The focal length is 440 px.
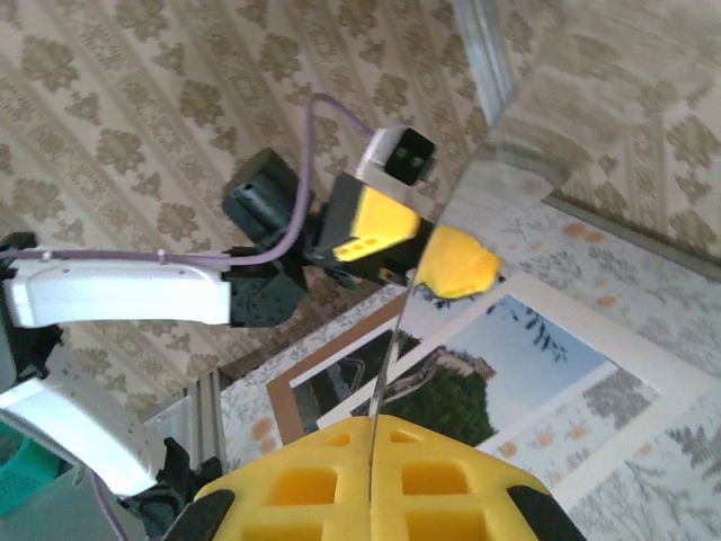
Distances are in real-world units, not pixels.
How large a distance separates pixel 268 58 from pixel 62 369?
51.4cm

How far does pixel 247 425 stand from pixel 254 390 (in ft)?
0.235

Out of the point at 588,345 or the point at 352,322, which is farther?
the point at 352,322

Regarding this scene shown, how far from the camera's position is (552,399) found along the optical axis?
0.529 meters

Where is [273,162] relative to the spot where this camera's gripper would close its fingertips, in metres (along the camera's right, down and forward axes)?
(-0.078, -0.127, 0.280)

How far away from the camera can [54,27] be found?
1.900ft

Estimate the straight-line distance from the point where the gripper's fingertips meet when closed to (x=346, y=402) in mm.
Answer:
595

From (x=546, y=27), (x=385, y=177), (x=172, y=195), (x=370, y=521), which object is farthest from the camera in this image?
(x=172, y=195)

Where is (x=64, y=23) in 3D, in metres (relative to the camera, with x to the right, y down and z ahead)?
(-0.399, -0.329, 0.580)

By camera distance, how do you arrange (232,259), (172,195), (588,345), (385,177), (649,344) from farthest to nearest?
(172,195)
(588,345)
(649,344)
(232,259)
(385,177)

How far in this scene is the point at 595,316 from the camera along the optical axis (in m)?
0.590

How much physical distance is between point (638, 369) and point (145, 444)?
0.586 metres

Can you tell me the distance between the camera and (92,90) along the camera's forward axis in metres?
0.621

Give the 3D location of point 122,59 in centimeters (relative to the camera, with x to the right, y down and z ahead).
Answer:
(-34.3, -29.9, 61.7)

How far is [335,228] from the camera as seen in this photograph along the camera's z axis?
295 millimetres

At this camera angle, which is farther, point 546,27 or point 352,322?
point 352,322

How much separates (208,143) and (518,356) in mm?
568

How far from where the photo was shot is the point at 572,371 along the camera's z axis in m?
0.545

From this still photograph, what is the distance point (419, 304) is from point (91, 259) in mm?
510

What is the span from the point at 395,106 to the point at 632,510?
0.660 metres

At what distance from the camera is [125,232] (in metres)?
0.717

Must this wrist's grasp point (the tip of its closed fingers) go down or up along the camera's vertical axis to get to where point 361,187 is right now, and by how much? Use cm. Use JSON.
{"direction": "up", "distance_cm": 8.9}

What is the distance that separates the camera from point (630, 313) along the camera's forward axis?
571 millimetres

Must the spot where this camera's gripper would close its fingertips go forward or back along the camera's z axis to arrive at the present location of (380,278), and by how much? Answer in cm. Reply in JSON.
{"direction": "forward", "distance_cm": 27.1}

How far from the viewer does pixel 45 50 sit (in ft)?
1.922

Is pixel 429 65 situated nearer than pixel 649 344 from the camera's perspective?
No

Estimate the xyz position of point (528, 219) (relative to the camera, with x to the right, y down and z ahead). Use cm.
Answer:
(30.4, -9.4, 80.8)
